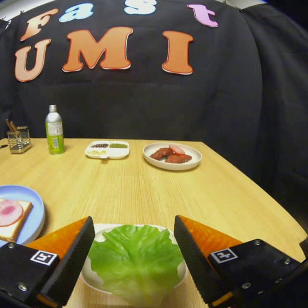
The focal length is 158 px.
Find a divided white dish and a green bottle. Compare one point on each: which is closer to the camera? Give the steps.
Divided white dish: pixel (107, 149), depth ≈ 57.3 cm
Green bottle: pixel (55, 130), depth ≈ 51.2 cm
Depths: 51.2 < 57.3
Closer: green bottle
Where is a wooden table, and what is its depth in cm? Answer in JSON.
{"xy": [120, 187], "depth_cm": 36.7}
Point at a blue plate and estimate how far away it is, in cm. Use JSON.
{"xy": [33, 216], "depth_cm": 22.7}
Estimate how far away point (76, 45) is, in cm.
60.0
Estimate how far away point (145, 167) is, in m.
0.486
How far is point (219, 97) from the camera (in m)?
0.678
